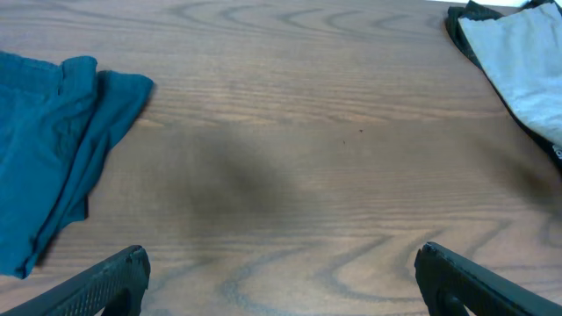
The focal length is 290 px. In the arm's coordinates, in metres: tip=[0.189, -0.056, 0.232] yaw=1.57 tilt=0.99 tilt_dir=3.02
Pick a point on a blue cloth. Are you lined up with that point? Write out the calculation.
Blue cloth: at (71, 108)
Spot straight below the gripper: (239, 302)
Error right in the picture ≈ -0.207 m
Error up in the picture ≈ 0.188 m
Picture right, in the arm's axes = (cos(yaw), sin(yaw)) = (cos(1.57), sin(1.57)) = (0.001, 1.000)
Picture up, in the arm's axes = (-sin(yaw), cos(yaw)) = (-1.000, 0.001)
Move = error right * picture right + error up * picture up = -0.207 * (0.001, 1.000) + 0.188 * (-1.000, 0.001) = (-0.188, -0.207) m
New position = tip + move = (0.189, -0.056) + (-0.188, -0.207) = (0.001, -0.263) m
Distance to move = sqrt((-0.188)^2 + (-0.207)^2) = 0.280 m
Lined up (within 0.02 m)? 0.280 >= 0.02, so no
